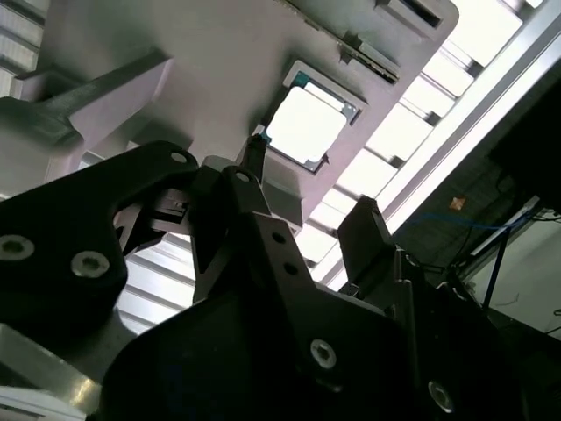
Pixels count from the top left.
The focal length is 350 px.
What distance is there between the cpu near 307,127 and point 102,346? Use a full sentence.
The estimated distance from point 102,346 to the cpu near 307,127 is 191mm.
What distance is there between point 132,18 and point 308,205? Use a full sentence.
The estimated distance from point 308,205 to point 132,18 is 174mm.
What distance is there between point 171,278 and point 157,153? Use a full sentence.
The estimated distance from point 157,153 to point 171,278 is 252mm.
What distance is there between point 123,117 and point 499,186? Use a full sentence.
The estimated distance from point 499,186 to point 123,117 is 1308mm.
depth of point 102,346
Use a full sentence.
The camera sees point 102,346 at a depth of 63mm.
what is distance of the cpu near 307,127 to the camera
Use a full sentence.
The distance from the camera to the cpu near 307,127 is 229mm.
